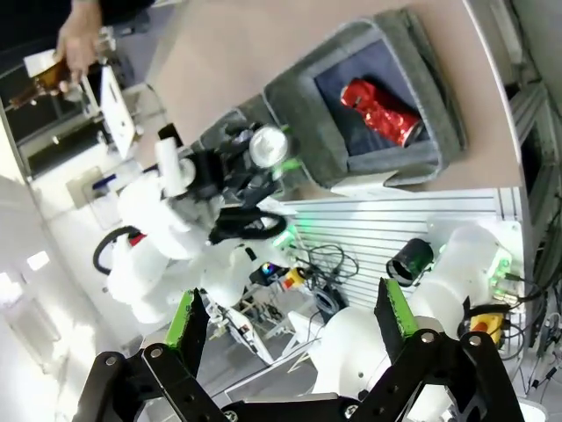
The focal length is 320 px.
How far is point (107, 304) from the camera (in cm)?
505.0
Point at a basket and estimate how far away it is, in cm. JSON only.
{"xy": [303, 109], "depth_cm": 58.0}
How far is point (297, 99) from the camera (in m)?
0.573
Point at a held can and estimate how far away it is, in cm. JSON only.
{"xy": [268, 145], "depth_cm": 42.7}
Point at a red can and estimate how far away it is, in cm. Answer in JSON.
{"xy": [379, 109], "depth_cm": 43.8}
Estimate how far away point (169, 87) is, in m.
1.127
